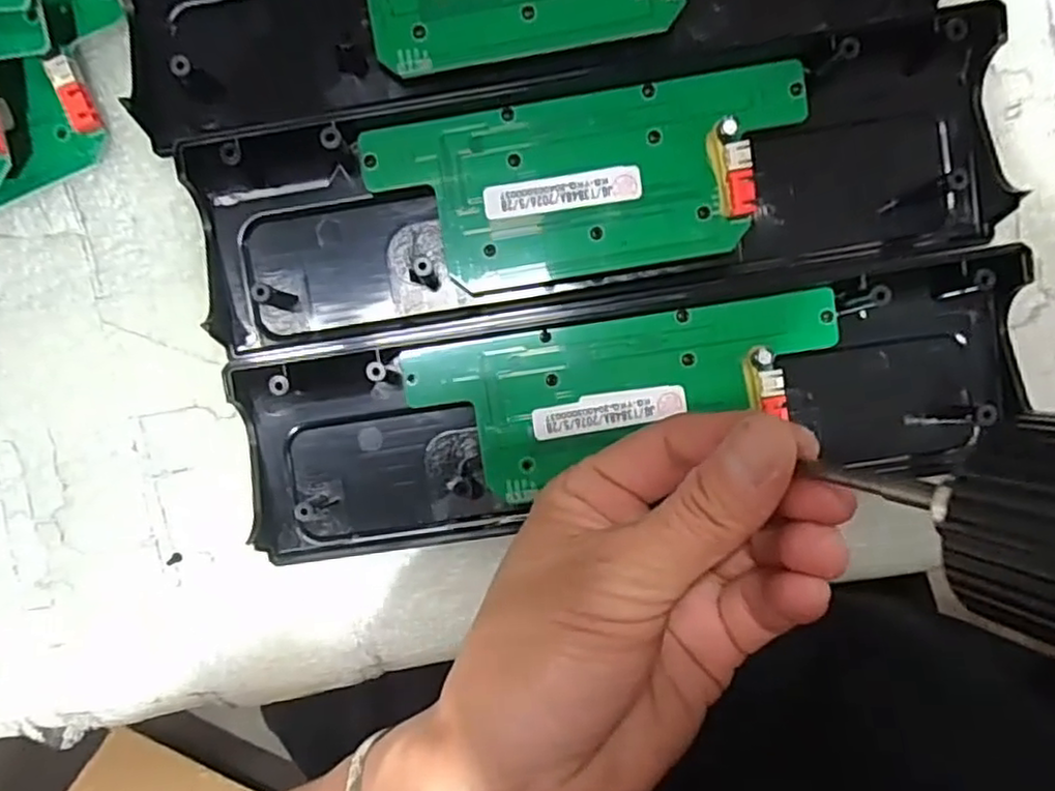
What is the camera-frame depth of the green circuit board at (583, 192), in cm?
22.0
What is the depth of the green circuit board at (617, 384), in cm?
22.7
